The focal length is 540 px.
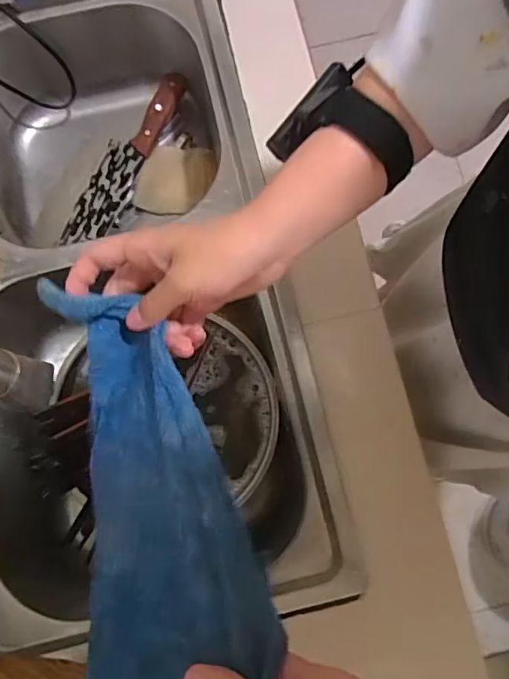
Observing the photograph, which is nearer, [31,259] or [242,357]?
[31,259]

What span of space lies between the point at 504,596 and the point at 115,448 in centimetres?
113.5

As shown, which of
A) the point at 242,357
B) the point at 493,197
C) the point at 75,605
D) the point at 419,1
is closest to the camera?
the point at 419,1

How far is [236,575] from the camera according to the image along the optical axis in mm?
310

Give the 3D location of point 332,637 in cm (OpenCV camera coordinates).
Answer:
(8.9, 34.4, 61.6)

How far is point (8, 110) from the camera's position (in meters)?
0.715

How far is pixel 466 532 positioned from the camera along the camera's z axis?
47.63 inches

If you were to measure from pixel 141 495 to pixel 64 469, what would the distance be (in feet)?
0.979

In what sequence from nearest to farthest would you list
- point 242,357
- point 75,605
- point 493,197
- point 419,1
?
point 419,1, point 493,197, point 75,605, point 242,357

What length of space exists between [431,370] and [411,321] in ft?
0.276

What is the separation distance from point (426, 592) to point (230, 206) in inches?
19.93

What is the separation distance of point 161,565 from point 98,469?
0.097 meters

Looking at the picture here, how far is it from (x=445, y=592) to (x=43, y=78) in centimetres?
81.3

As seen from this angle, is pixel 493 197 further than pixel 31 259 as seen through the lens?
No

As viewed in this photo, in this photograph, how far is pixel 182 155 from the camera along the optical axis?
2.418 feet

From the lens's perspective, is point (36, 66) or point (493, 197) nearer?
point (493, 197)

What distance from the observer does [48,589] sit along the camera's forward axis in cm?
55.1

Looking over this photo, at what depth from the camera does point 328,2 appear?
142.4cm

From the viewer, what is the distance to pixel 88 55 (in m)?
0.693

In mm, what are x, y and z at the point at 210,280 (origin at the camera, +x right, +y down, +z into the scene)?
(-27, -36, 328)

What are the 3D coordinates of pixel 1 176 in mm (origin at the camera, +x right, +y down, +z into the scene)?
(-326, -209, 690)

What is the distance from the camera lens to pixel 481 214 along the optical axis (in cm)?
40.0

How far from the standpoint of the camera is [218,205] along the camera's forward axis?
60.4 centimetres
